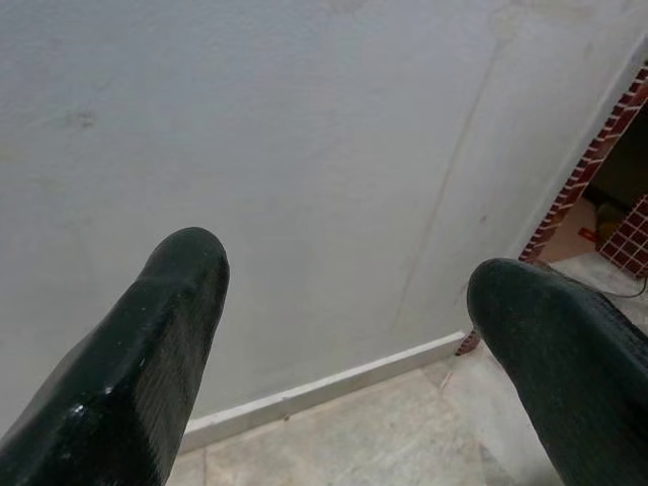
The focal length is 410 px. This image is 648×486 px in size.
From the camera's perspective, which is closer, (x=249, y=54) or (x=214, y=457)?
(x=249, y=54)

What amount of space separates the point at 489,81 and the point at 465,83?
1.71 inches

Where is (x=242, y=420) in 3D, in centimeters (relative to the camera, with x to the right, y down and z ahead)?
(-17.2, 35.5, 81.8)

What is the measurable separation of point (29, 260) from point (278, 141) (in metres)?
0.289

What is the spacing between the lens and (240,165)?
0.462 meters

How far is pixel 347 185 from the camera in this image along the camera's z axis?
0.554m

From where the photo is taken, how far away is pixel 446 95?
0.532m

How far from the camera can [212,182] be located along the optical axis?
0.460 meters

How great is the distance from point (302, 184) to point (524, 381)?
0.451 m

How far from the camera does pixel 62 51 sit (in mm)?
327

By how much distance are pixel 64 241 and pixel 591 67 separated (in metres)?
0.757

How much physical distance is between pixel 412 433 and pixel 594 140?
2.277 ft

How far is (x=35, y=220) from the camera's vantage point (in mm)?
403

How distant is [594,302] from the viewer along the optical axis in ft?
0.239

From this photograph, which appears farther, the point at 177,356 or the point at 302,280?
the point at 302,280

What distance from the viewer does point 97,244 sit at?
0.447 m

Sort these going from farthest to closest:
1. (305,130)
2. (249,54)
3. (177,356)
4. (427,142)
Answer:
(427,142)
(305,130)
(249,54)
(177,356)

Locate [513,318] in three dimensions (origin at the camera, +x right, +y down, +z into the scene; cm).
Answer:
(3.9, 1.6, 8.8)

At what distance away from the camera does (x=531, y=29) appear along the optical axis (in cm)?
53.0

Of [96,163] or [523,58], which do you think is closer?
[96,163]

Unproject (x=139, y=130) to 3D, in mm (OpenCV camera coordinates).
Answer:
(-181, -107, 392)

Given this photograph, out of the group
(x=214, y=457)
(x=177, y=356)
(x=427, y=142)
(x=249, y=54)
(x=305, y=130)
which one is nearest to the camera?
(x=177, y=356)

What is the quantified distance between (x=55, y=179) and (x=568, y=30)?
0.651 meters
